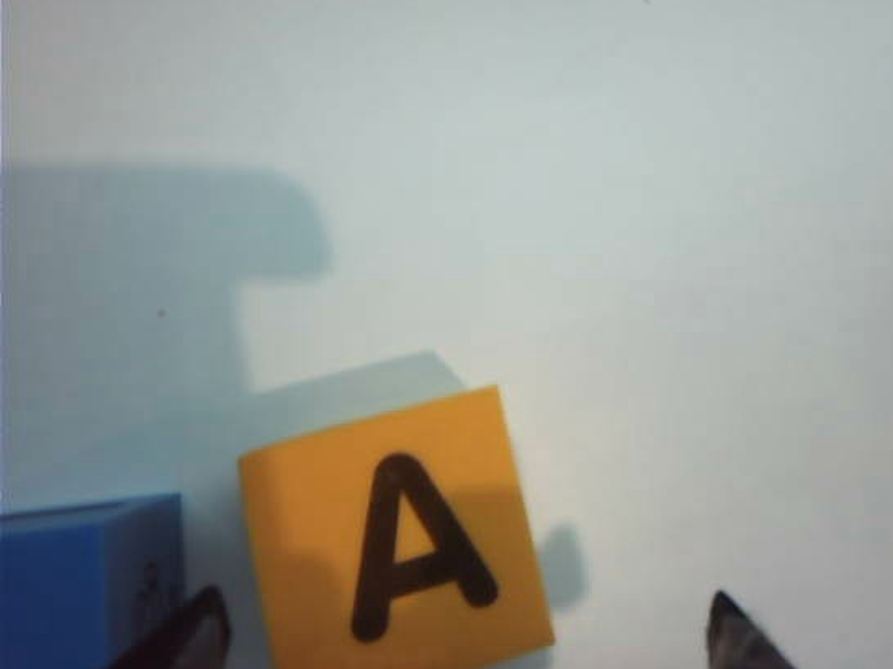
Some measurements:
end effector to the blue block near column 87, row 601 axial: 22mm.
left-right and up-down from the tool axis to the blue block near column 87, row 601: Left: 67mm, down: 23mm.
